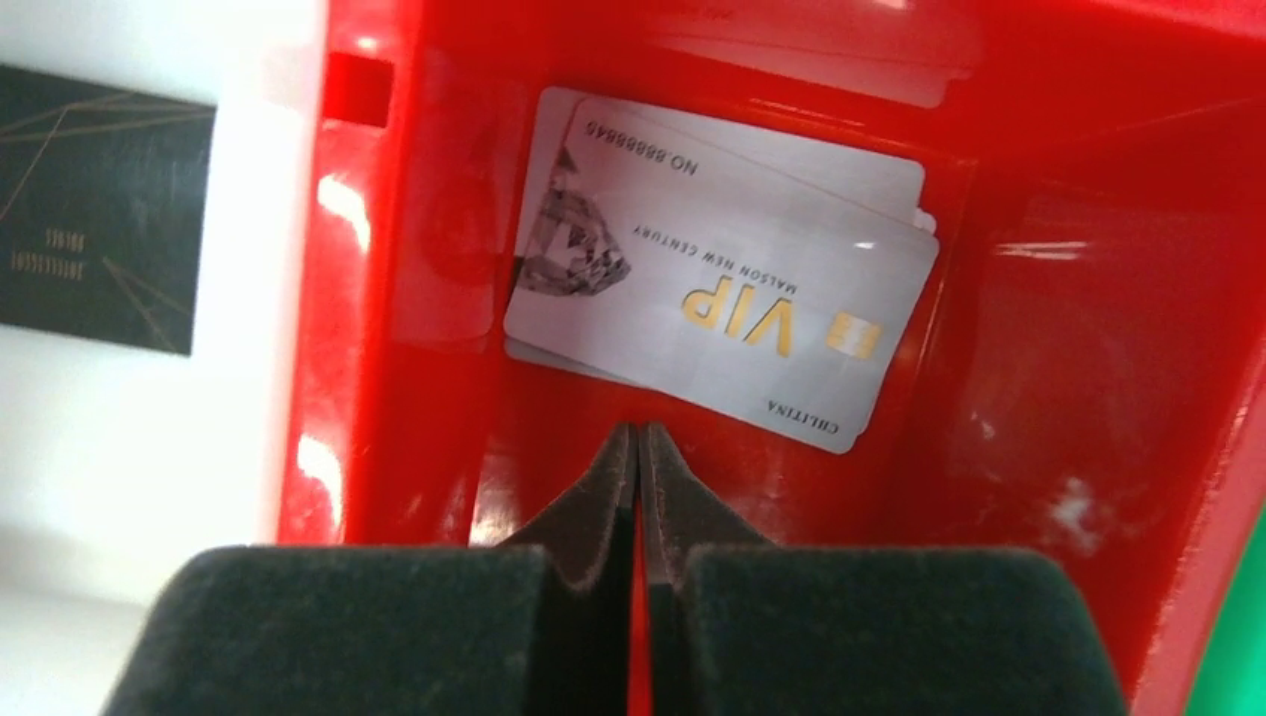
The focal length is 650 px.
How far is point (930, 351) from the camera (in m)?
0.151
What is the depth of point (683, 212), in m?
0.144
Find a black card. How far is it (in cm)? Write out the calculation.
Position in the image: (103, 145)
Endpoints: (84, 335), (107, 87)
Apparent size = √((107 − 84)² + (335 − 87)²) = 249 px
Real size ≈ 5.4 cm
Distance = focal length × real size / apparent size = 650 × 5.4 / 249 = 14.1 cm
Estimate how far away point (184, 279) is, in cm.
14.2
